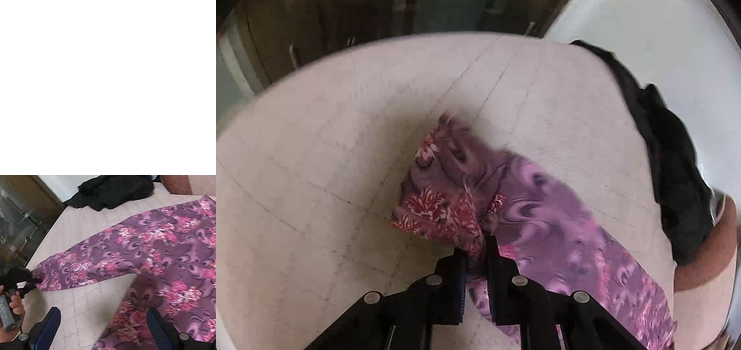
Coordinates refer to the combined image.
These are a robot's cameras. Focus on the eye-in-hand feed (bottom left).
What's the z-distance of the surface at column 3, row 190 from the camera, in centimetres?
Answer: 64.9
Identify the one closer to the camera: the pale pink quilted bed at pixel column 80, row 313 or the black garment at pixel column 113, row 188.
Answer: pale pink quilted bed
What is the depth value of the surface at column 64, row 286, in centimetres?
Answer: 30.3
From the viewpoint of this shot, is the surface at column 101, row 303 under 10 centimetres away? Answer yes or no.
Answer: No.
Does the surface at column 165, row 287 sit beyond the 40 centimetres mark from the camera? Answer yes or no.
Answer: No.
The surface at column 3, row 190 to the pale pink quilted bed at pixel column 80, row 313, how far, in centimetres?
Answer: 101.2
